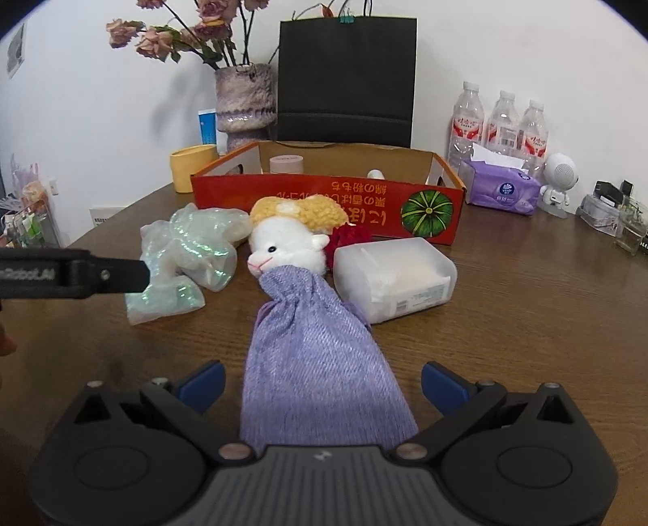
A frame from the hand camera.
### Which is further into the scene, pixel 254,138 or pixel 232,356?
Pixel 254,138, it's more distant.

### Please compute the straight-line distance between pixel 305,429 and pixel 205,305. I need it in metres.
About 0.146 metres.

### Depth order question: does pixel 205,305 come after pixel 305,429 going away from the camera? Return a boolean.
true

